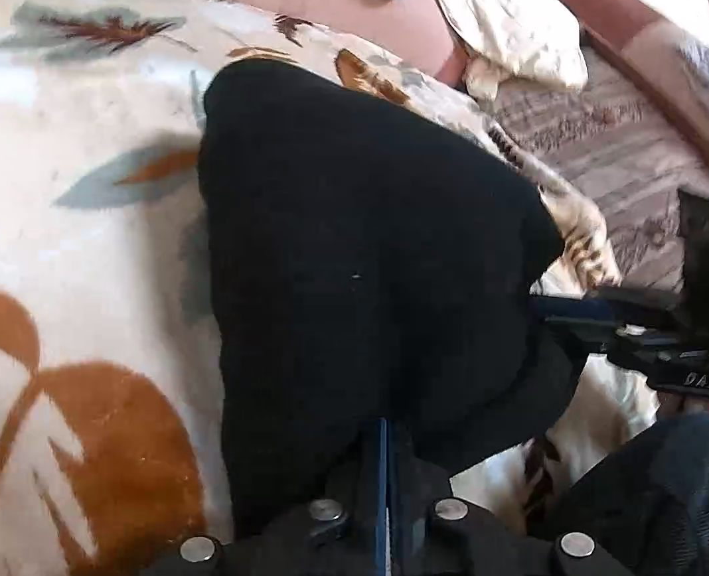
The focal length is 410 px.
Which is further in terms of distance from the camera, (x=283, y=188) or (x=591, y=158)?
(x=591, y=158)

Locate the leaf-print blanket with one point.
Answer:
(2, 208)

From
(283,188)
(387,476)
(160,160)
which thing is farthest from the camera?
(160,160)

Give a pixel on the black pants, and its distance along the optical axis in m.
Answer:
[360,260], 0.129 m

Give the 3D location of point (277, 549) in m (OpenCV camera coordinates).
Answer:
(-0.015, 0.047, 0.063)

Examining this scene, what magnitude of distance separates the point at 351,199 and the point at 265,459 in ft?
0.270

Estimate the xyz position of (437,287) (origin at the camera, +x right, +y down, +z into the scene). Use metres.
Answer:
(0.029, -0.001, 0.141)

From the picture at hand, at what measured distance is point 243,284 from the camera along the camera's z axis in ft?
0.373

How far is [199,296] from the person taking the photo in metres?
0.128

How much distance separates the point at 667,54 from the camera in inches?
21.73

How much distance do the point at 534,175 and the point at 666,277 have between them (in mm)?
250

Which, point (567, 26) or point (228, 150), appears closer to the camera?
point (228, 150)

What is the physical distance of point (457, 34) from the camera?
68.5 cm

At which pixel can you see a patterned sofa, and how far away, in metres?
[631, 148], 0.578 metres

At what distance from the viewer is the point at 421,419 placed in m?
0.129

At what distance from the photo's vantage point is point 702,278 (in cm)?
18.0

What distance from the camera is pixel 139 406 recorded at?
0.093m

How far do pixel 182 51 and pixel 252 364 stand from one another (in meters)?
0.248

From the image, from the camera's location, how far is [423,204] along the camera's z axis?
0.141 metres

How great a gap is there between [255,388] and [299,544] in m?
0.046
